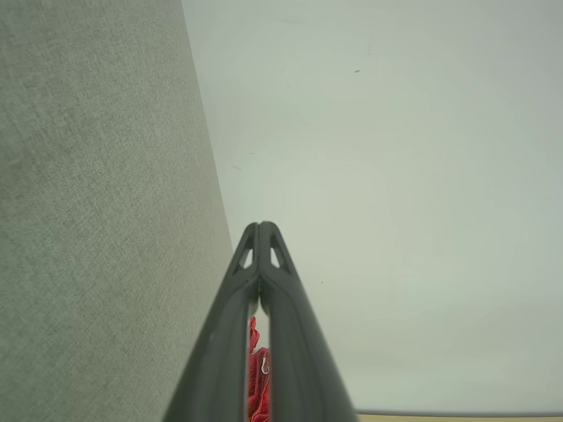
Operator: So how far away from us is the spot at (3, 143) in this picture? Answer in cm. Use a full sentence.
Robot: The camera sees the spot at (3, 143) at a depth of 11.6 centimeters.
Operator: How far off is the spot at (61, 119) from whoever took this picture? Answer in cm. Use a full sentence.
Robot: Looking through the camera, the spot at (61, 119) is about 14.7 centimeters away.
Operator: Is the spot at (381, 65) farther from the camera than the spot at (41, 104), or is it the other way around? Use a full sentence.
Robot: Of the spot at (381, 65) and the spot at (41, 104), the one with the larger depth is the spot at (381, 65).
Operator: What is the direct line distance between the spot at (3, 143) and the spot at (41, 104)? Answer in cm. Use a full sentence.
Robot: Measured in 3D, the distance from the spot at (3, 143) to the spot at (41, 104) is 3.2 centimeters.
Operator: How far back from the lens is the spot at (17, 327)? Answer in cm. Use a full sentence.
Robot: The spot at (17, 327) appears at a camera distance of 11.9 centimeters.
